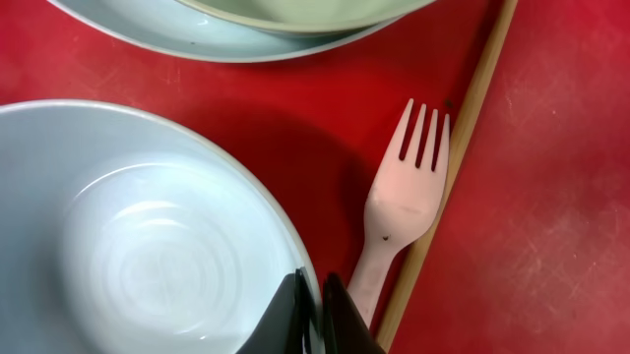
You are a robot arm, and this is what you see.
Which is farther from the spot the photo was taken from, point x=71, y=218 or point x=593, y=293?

point x=593, y=293

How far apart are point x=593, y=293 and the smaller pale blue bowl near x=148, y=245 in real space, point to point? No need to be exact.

approx. 18 centimetres

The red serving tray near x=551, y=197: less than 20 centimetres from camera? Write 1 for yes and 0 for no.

1

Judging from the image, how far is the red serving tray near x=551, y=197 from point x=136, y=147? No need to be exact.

approx. 15 centimetres

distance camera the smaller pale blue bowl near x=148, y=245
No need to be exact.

approx. 12 centimetres

